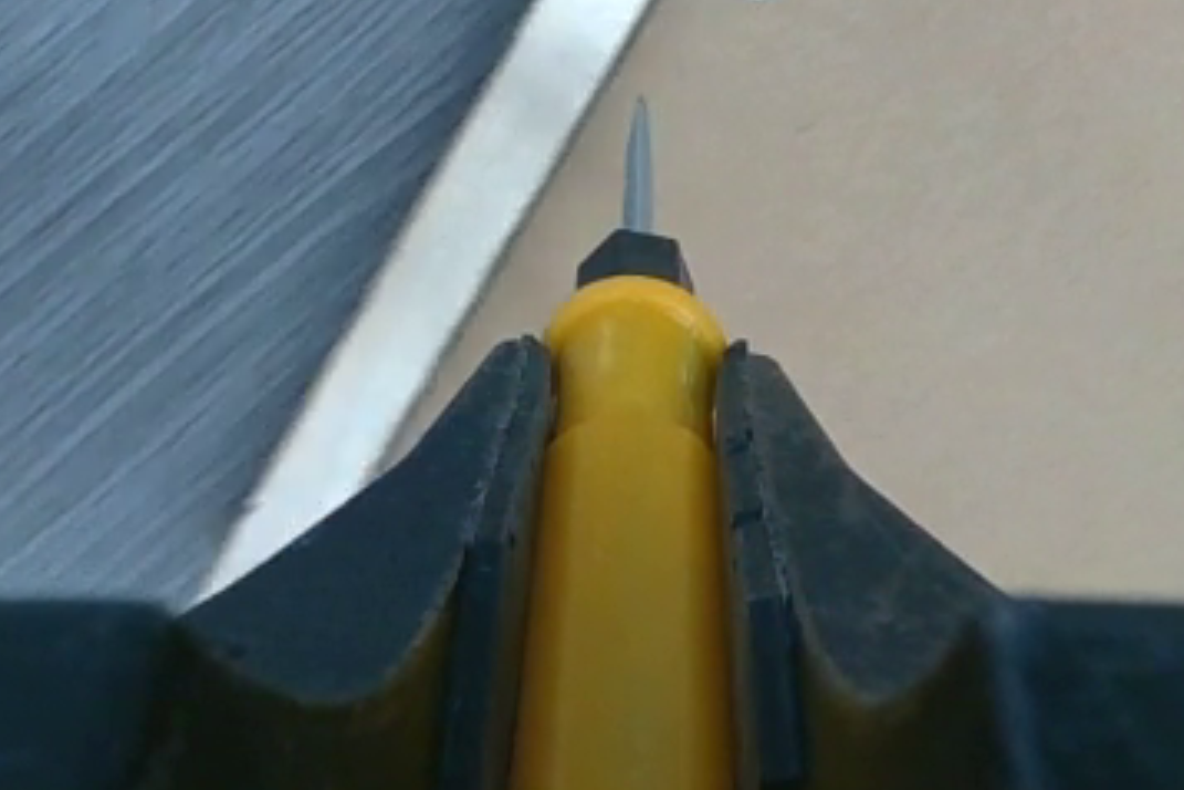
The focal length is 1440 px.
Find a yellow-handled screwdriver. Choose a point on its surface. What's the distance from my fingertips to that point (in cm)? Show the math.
Where the fingertips would meet: pixel (625, 377), depth ≈ 14.9 cm
Yellow-handled screwdriver: pixel (645, 393), depth ≈ 12.2 cm
Ahead = object depth − fingertip depth = 12.2 − 14.9 = -2.7 cm
Right of the fingertips ≈ 0.2 cm
Down from the fingertips ≈ -0.2 cm
Total distance = √(ahead² + right² + down²) = √((-2.7)² + 0.2² + (-0.2)²) = 2.7 cm
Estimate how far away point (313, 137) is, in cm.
24.3
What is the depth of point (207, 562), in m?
0.26
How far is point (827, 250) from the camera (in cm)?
24.1
